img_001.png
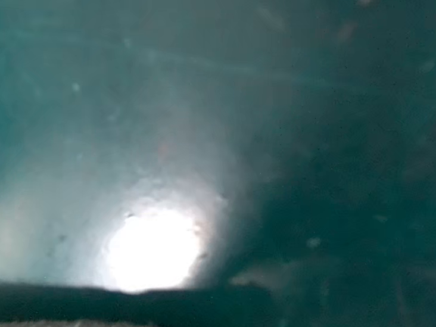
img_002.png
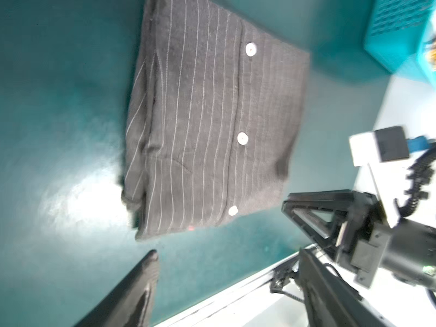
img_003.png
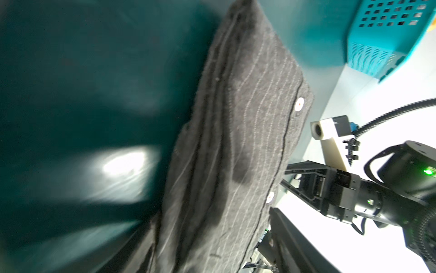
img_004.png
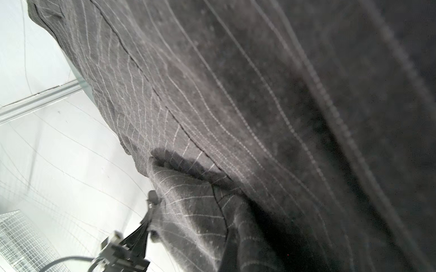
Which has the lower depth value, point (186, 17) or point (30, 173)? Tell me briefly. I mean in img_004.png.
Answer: Point (186, 17) is nearer the lens.
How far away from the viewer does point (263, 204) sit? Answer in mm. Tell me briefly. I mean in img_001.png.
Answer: Maybe 69 millimeters.
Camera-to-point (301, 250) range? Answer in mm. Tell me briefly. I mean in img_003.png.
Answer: It's roughly 66 millimeters from the lens.
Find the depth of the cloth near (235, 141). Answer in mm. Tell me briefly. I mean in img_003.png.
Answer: Looks like 76 millimeters.
